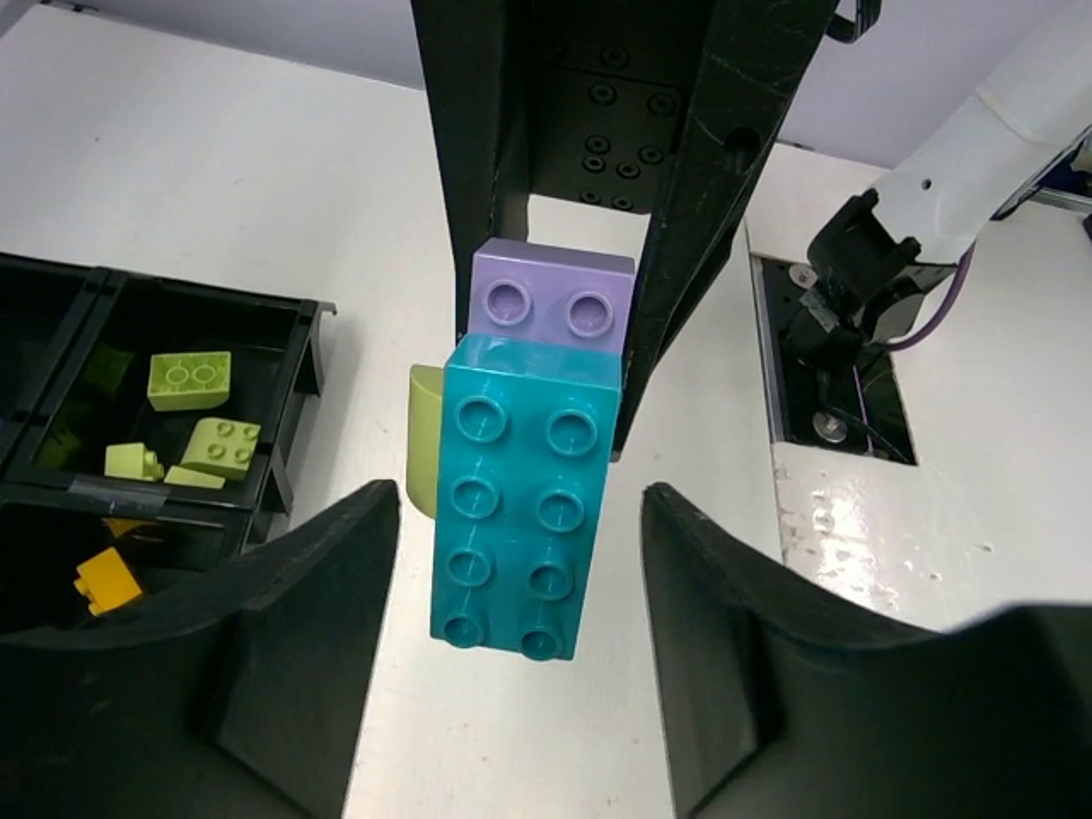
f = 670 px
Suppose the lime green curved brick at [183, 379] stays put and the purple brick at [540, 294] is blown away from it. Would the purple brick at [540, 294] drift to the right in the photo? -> yes
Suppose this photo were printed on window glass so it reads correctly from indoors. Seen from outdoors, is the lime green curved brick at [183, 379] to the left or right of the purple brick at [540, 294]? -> right
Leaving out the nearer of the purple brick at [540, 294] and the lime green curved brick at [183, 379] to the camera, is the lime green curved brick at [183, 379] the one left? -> yes
